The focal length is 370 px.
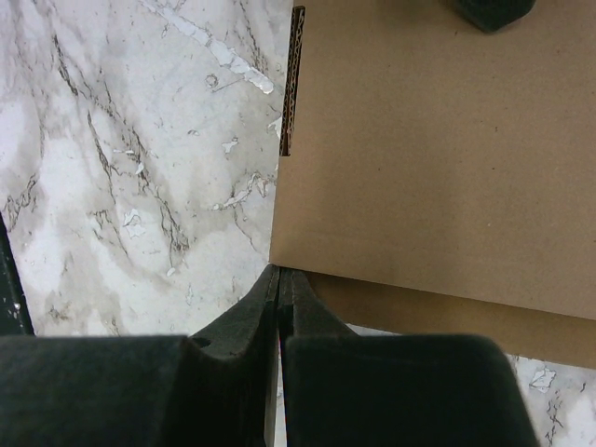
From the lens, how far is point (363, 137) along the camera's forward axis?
0.12 m

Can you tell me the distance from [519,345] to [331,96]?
0.11 meters

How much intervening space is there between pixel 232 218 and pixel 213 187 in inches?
0.68

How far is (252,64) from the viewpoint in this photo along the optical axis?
0.16 m

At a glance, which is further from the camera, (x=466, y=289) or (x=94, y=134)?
(x=94, y=134)

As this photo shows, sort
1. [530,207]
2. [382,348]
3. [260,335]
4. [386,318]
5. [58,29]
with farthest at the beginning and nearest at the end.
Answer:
[58,29]
[386,318]
[530,207]
[260,335]
[382,348]

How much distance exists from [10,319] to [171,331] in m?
0.11

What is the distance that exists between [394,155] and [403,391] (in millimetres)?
94

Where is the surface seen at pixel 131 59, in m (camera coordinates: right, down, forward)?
(-0.081, -0.080, 0.175)

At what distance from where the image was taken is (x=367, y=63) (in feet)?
0.37

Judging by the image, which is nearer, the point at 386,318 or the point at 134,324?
the point at 386,318

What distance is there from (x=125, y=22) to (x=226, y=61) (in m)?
0.06

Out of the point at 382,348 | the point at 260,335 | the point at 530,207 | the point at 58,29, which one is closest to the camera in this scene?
the point at 382,348

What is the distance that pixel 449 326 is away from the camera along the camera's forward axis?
0.438 ft

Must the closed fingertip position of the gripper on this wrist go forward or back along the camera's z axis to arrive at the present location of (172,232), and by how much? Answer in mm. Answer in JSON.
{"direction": "forward", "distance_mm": 38}

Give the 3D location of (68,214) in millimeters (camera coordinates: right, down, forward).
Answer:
(-128, -6, 200)

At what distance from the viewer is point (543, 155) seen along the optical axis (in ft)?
0.35

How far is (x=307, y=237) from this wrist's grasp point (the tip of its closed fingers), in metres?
0.03

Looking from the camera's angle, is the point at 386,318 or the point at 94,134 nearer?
the point at 386,318

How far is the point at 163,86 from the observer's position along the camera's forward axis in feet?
0.57

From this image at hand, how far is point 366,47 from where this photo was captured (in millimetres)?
113

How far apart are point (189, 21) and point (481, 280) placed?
16.1cm

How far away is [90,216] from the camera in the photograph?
0.20 meters

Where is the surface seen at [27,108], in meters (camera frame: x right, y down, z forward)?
(-0.146, -0.062, 0.194)

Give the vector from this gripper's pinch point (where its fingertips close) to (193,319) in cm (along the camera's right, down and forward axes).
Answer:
(-5.0, 3.2, 4.5)

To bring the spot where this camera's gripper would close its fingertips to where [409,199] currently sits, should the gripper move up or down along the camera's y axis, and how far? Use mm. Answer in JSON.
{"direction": "up", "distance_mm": 26}

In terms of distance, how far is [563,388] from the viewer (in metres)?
0.16
